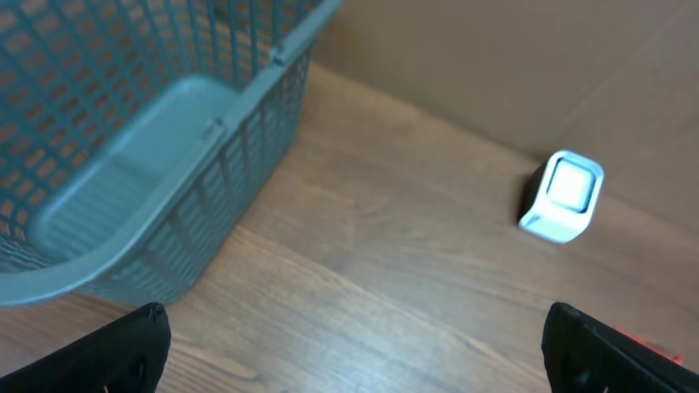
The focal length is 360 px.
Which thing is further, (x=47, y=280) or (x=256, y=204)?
(x=256, y=204)

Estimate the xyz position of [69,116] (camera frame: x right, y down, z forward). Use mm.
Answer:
(-357, -103, 443)

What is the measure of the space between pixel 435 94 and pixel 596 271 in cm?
42.1

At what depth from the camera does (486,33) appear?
1.821ft

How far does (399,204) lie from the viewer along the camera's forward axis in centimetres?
59.1

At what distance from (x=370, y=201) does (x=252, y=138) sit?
0.259 metres

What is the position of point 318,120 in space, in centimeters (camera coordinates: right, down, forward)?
(-6.1, -14.0, 64.6)

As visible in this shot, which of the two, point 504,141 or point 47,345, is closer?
point 47,345

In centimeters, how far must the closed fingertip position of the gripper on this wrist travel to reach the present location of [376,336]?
42.1

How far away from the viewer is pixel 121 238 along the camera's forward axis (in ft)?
0.720

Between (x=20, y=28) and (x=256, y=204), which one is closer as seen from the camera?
(x=20, y=28)

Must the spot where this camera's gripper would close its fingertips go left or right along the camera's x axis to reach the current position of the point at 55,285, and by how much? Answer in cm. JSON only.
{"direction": "left", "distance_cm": 16.9}

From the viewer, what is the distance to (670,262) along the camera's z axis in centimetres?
62.5

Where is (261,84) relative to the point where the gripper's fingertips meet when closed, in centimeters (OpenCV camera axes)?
(-7.7, -13.2, 21.1)

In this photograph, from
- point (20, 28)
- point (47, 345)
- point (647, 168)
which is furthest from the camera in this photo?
point (647, 168)

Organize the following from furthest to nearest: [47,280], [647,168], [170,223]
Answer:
[647,168] > [170,223] > [47,280]

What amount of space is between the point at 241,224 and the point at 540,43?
0.523 metres

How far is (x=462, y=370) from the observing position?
0.482 m

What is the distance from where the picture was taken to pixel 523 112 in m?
0.631

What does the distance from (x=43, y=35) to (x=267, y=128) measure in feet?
0.842

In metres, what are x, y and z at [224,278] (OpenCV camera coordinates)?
(-0.175, 0.112, 0.487)

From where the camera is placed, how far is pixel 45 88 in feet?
1.327

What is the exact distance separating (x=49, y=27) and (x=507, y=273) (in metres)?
0.678

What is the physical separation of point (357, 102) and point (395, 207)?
232 millimetres

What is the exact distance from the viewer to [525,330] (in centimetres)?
52.3

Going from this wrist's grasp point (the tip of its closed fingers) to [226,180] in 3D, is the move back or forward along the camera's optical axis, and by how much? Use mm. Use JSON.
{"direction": "forward", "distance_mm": 271}

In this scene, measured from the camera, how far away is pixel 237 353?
1.467ft
